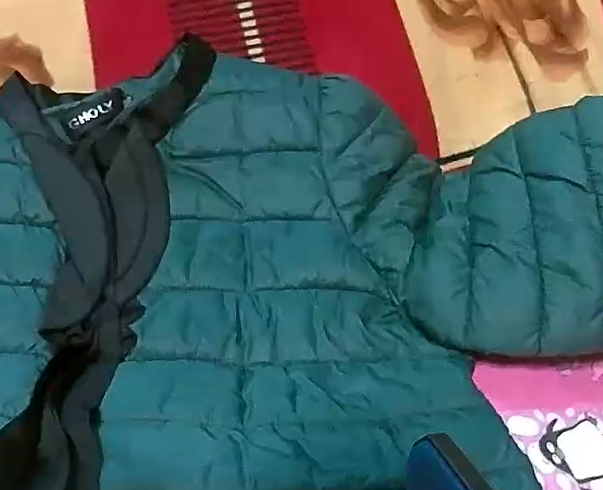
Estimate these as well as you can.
| depth margin the spot at pixel (380, 9) over the spot at pixel (461, 372) | 145 mm. |
| camera range to the spot at pixel (445, 253) | 321 mm. |
| the spot at pixel (214, 280) z distance from camera | 318 mm. |
